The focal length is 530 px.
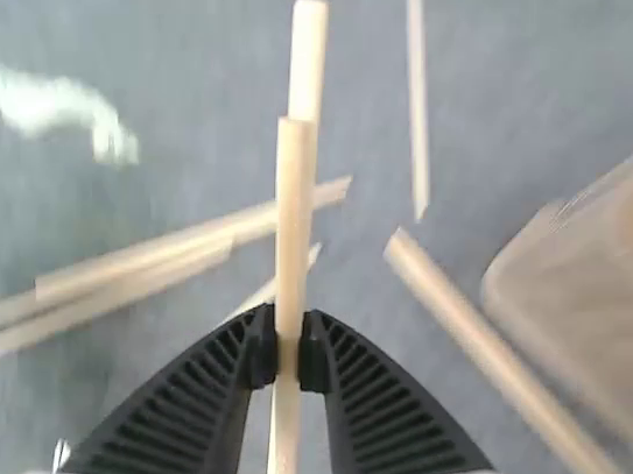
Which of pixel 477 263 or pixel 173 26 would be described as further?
pixel 173 26

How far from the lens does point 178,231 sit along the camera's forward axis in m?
0.321

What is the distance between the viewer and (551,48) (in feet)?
1.071

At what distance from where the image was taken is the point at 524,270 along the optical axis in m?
0.238

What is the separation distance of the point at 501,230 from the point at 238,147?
0.544 ft

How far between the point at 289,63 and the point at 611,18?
200 mm

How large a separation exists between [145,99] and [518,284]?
24.9cm

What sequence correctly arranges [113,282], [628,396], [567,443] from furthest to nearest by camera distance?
[113,282] → [567,443] → [628,396]

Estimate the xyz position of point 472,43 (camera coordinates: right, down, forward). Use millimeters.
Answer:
(97, -120, 331)

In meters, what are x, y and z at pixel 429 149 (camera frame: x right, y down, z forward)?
(0.068, -0.053, 0.321)

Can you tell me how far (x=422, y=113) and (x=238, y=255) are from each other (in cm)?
14.2

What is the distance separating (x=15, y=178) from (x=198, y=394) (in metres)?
0.302

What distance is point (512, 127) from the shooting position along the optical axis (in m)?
0.320

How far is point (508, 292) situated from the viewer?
0.274 metres

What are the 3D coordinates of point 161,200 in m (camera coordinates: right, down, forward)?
(-0.096, -0.022, 0.326)

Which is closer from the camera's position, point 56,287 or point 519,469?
point 519,469

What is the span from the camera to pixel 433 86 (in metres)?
0.328

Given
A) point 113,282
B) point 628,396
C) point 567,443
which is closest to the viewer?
point 628,396

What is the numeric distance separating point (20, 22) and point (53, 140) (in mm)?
92

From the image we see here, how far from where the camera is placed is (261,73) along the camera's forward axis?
0.337 m

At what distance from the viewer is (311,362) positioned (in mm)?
119

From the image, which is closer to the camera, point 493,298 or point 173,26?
point 493,298

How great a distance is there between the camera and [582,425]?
0.939 feet
